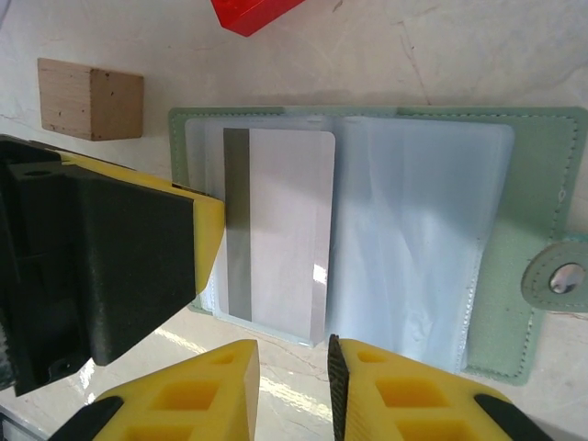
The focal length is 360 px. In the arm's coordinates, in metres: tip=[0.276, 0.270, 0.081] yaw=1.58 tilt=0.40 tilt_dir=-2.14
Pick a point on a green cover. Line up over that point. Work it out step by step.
Green cover: at (549, 135)
Going straight down, the gripper lands at: (344, 271)
Offset right in the image ≈ 0.067 m
Offset up in the image ≈ 0.054 m
Image right, in the arm's axes = (cos(yaw), sin(yaw)) = (cos(1.58), sin(1.58)) = (-0.009, 1.000)
Image up, in the arm's axes = (-sin(yaw), cos(yaw)) = (-1.000, -0.009)
Move = offset right * image right + offset up * image up = 0.067 * (-0.009, 1.000) + 0.054 * (-1.000, -0.009) = (-0.055, 0.067) m
Target = tip + move = (0.276, 0.270) + (-0.055, 0.067) = (0.221, 0.337) m
Distance to move = sqrt((-0.055)^2 + 0.067^2) = 0.087 m
Lined up to begin with (within 0.02 m)? 0.087 >= 0.02, so no
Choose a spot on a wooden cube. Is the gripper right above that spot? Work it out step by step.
Wooden cube: at (88, 103)
Going straight down, the gripper lands at: (344, 271)
Offset right in the image ≈ -0.102 m
Offset up in the image ≈ 0.070 m
Image right, in the arm's axes = (cos(yaw), sin(yaw)) = (cos(1.58), sin(1.58)) = (-0.009, 1.000)
Image up, in the arm's axes = (-sin(yaw), cos(yaw)) = (-1.000, -0.009)
Move = offset right * image right + offset up * image up = -0.102 * (-0.009, 1.000) + 0.070 * (-1.000, -0.009) = (-0.069, -0.103) m
Target = tip + move = (0.276, 0.270) + (-0.069, -0.103) = (0.207, 0.167) m
Distance to move = sqrt((-0.069)^2 + (-0.103)^2) = 0.124 m
Lined up (within 0.02 m)? 0.124 >= 0.02, so no
